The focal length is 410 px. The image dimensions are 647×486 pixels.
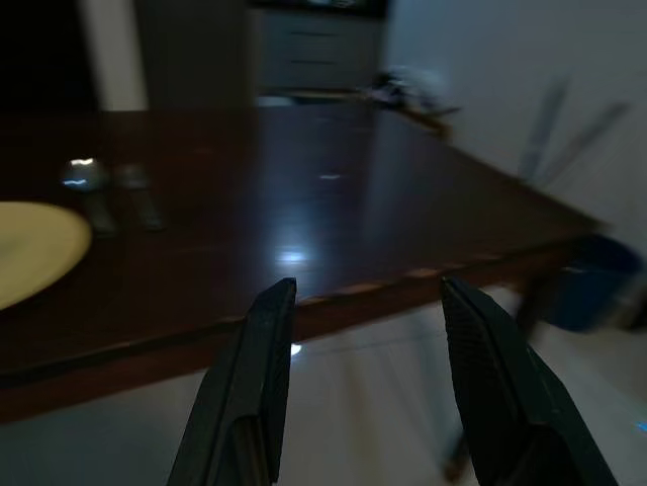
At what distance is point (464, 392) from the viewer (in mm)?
89

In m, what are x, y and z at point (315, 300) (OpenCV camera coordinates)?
(-0.006, 0.054, 0.369)

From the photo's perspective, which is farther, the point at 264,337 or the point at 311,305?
the point at 311,305

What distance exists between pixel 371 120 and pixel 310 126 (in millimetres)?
160

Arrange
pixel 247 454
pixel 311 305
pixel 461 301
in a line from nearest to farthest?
1. pixel 247 454
2. pixel 461 301
3. pixel 311 305

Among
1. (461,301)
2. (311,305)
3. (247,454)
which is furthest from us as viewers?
(311,305)

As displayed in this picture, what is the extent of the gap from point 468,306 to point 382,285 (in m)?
0.313

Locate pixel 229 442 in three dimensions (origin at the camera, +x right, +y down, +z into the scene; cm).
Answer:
(-1.5, 3.2, 6.6)

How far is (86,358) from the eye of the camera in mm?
297

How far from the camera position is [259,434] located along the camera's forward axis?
0.224 feet

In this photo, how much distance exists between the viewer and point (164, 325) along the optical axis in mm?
327

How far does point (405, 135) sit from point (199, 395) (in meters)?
0.880

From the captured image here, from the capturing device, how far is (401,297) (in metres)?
0.420

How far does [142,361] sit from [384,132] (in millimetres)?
720

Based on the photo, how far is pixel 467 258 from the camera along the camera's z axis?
0.465 meters

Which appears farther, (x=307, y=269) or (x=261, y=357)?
(x=307, y=269)

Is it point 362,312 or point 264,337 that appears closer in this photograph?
point 264,337

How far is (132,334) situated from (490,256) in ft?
1.240

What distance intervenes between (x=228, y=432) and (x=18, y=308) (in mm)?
346

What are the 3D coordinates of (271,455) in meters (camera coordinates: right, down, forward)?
(-0.009, 0.037, 0.070)

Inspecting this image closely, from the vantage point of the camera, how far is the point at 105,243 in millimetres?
413

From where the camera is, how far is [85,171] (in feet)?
1.639

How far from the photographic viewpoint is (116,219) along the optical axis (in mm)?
450
